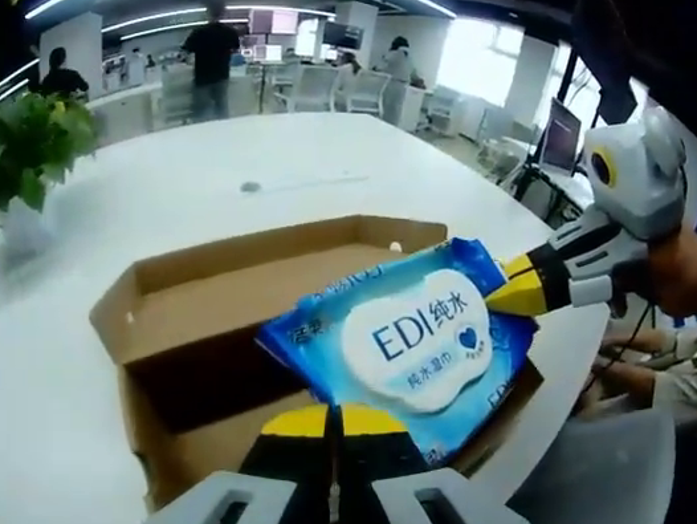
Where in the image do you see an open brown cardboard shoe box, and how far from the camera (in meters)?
[232,276], 0.292 meters

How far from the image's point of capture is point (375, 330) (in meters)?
0.138

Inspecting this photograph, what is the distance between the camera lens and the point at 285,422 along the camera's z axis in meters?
0.088

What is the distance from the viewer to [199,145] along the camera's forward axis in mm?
637

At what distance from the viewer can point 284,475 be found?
5.8cm

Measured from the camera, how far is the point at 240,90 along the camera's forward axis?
237.4cm

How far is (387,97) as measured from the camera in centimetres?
318.5

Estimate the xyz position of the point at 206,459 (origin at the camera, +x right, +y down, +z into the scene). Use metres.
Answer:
(-0.115, 0.160, 0.163)

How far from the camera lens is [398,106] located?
11.076ft

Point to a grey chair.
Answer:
(603, 482)

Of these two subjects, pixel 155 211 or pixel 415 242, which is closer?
pixel 415 242

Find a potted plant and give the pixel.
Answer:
(13, 150)

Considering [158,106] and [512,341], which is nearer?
[512,341]

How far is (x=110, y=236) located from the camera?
335 millimetres

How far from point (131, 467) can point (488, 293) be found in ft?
1.084

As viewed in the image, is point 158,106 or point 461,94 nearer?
point 158,106

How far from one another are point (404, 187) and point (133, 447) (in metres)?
0.614

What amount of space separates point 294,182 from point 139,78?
5094mm

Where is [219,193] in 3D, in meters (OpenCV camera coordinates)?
(-0.234, -0.129, 0.462)

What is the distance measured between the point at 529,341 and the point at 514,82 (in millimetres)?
5020
